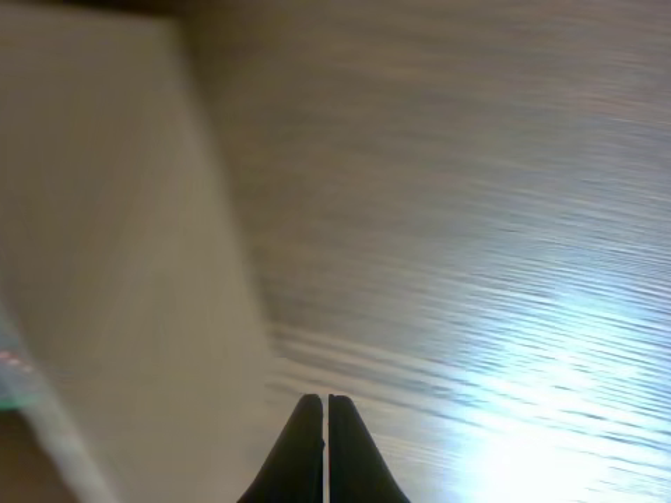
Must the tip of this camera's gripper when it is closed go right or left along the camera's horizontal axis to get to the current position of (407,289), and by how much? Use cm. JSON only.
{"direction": "right", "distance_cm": 3.0}

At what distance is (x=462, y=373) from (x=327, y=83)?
4.97 inches

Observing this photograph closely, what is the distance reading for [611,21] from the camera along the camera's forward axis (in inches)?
5.20

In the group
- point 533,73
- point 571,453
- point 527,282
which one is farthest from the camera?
point 571,453

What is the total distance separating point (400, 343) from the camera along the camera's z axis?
188 mm

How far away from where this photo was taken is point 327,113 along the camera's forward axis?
155 millimetres

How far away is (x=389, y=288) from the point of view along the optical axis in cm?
17.8

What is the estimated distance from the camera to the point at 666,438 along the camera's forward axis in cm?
18.7

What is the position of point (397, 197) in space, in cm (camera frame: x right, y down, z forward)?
(2.2, -1.9, 16.3)

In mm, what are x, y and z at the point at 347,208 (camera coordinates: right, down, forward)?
(4, -16, 168)

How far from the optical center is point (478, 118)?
14.8 centimetres

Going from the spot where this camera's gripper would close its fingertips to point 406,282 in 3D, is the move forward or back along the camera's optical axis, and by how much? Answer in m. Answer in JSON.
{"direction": "forward", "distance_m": 0.081}

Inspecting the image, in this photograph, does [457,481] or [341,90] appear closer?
[341,90]

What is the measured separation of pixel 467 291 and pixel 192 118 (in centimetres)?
12.0

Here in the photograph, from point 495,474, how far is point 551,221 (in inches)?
4.87

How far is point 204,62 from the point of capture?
6.06 inches

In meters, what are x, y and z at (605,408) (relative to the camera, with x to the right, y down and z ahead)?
(0.110, 0.064, 0.185)

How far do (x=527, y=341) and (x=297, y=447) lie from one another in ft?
0.447

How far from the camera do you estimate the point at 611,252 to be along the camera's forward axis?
0.522ft

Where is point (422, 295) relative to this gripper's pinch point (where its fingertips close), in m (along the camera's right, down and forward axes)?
(0.036, -0.017, 0.082)

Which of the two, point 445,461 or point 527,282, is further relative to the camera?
point 445,461

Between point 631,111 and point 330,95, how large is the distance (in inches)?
3.71

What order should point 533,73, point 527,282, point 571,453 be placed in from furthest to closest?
point 571,453
point 527,282
point 533,73

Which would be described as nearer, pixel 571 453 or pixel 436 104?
pixel 436 104

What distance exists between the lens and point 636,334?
170 mm

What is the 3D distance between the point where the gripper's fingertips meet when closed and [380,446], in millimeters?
133

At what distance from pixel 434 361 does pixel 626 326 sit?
72 millimetres
